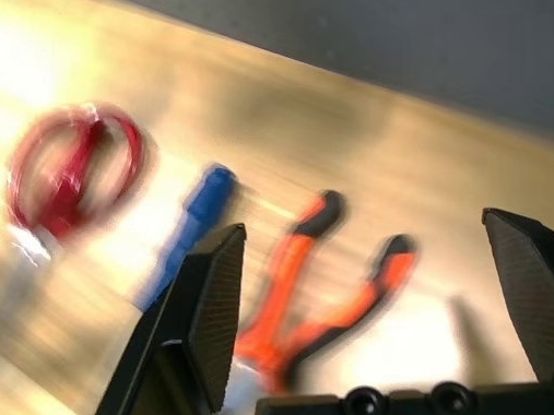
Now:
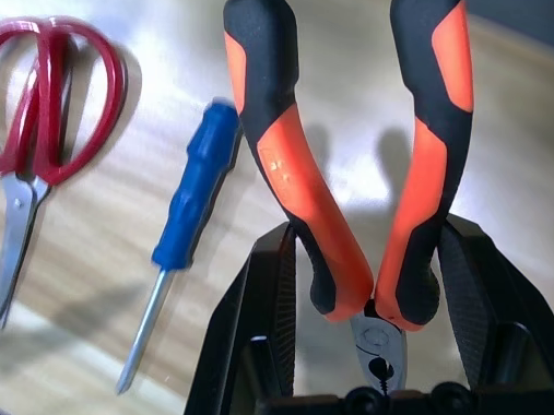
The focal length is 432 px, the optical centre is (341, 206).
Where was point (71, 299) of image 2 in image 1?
[54, 350]
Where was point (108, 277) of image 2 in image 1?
[95, 329]
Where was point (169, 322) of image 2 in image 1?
hidden
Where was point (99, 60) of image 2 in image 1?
[125, 140]
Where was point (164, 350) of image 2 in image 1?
hidden
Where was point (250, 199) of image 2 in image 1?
hidden
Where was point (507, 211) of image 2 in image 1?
[485, 269]
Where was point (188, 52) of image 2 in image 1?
[201, 136]
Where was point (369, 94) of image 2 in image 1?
[354, 167]
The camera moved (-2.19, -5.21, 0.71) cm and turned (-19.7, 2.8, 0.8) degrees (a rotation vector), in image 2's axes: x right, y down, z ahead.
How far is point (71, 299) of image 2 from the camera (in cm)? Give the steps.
Match in image 1: (54, 350)
Lens distortion: small
Corrected for the turn = (54, 350) rotated by (19.7, -2.8, -0.8) degrees = (40, 203)
Shift in y = 203 - 299 = -96 px
Pixels from centre = 203 - 206 = -3 px
Depth = (focal length * move down - pixels from centre * move ahead) / shift = (432 * (-5.21) - (-3) * 0.71) / (-96) = (-2250.72 - (-2.13)) / (-96) = -2248.59 / (-96) = 23.4 cm
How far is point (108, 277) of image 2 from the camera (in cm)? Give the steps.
Match in image 1: (95, 329)
Lens distortion: small
Corrected for the turn = (95, 329) rotated by (19.7, -2.8, -0.8) degrees = (77, 182)
Shift in y = 182 - 277 = -95 px
Pixels from centre = 182 - 206 = -24 px
Depth = (focal length * move down - pixels from centre * move ahead) / shift = (432 * (-5.21) - (-24) * 0.71) / (-95) = (-2250.72 - (-17.04)) / (-95) = -2233.68 / (-95) = 23.5 cm
